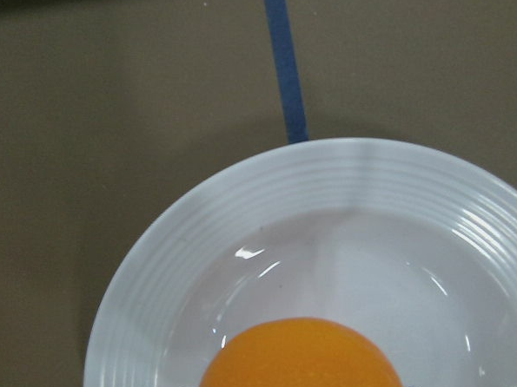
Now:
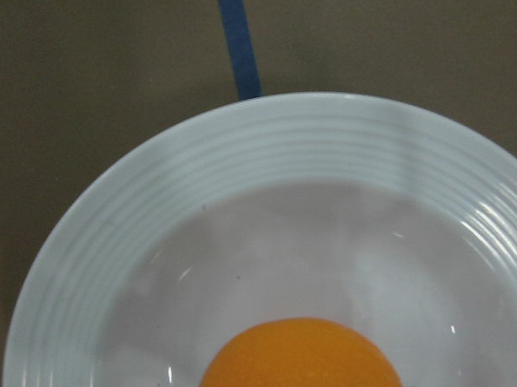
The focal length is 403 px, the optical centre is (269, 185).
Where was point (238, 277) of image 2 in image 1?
[282, 286]
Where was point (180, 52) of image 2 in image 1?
[238, 91]
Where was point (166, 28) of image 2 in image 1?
[226, 70]
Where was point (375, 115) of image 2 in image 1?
[409, 157]
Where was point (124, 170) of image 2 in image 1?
[198, 196]
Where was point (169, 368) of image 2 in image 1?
hidden
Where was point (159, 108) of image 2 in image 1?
[218, 138]
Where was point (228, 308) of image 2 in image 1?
[272, 312]
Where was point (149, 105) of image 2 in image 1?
[210, 135]
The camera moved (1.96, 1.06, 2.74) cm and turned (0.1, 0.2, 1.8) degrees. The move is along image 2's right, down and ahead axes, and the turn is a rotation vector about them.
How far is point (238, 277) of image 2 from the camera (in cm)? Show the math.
Match in image 1: (282, 286)
Lens distortion: small
Without the rotation = (282, 286) rotated by (-0.1, -0.2, -1.8) degrees = (284, 286)
Disparity in x = 284 − 238 = 46 px
Pixels from centre = 284 − 269 = 15 px
Depth = (focal length × move right − pixels from centre × move ahead) ÷ disparity = (403 × 1.96 − 15 × 2.74) ÷ 46 = (789.88 − 41.1) ÷ 46 = 748.78 ÷ 46 = 16.3 cm
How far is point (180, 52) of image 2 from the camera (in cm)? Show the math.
Match in image 1: (238, 91)
Lens distortion: small
Without the rotation = (238, 91) rotated by (-0.1, -0.2, -1.8) degrees = (234, 93)
Disparity in x = 234 − 180 = 54 px
Pixels from centre = 234 − 269 = -35 px
Depth = (focal length × move right − pixels from centre × move ahead) ÷ disparity = (403 × 1.96 − (-35) × 2.74) ÷ 54 = (789.88 − (-95.9)) ÷ 54 = 885.78 ÷ 54 = 16.4 cm
